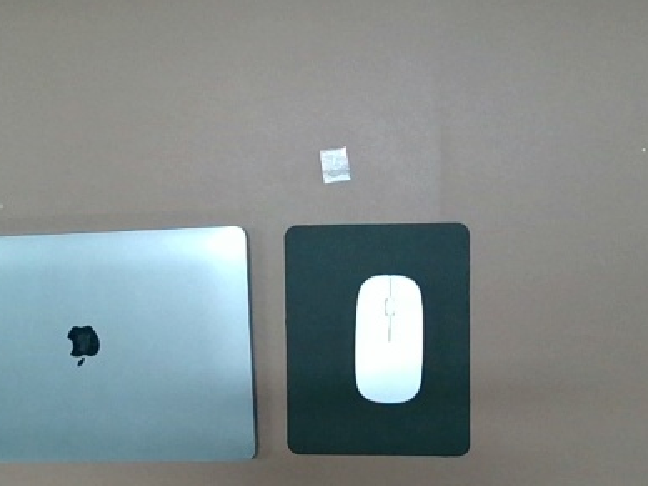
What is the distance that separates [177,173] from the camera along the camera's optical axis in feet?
1.919

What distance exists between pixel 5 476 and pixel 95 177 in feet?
0.982

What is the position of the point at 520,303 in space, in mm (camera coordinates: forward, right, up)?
(569, 171, -53)

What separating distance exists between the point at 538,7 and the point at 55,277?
490 mm

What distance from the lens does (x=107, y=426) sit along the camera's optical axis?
0.580 m

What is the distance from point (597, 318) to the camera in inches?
22.25

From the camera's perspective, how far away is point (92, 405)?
0.581 m

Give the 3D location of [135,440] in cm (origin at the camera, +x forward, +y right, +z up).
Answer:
(57.9, -17.3, -18.1)

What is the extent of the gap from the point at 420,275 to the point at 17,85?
1.344ft

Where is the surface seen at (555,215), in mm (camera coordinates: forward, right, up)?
(567, 200, 24)

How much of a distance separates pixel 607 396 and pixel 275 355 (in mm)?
293

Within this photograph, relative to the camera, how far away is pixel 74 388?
58.2 cm

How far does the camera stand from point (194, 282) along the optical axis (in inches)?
22.66

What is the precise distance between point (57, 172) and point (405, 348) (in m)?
0.357

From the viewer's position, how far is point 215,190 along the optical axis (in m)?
0.583

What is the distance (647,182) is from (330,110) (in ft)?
0.915

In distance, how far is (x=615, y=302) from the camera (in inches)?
22.22

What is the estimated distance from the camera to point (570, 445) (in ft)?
1.859
